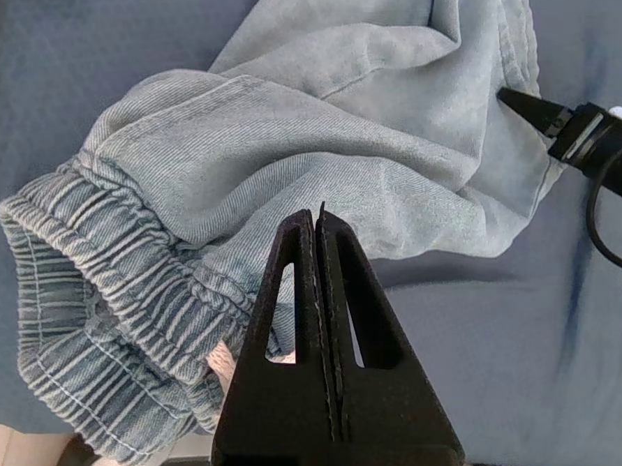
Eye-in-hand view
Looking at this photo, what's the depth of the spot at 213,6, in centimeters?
Maybe 30.0 centimeters.
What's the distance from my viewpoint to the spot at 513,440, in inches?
Estimated at 18.8 inches.
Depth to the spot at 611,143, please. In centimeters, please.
Estimated at 37.1 centimeters.
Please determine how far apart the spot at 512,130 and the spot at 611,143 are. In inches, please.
About 2.8 inches apart.
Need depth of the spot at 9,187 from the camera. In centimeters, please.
Depth: 24.2 centimeters.
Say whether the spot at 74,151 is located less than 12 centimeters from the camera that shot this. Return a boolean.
False
